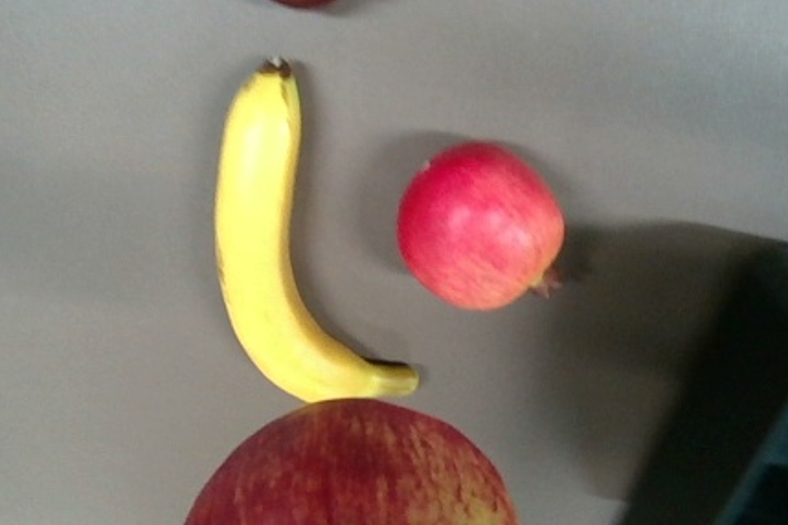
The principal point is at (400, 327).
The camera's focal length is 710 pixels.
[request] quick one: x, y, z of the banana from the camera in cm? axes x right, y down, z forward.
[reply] [-5.8, 1.1, 37.7]
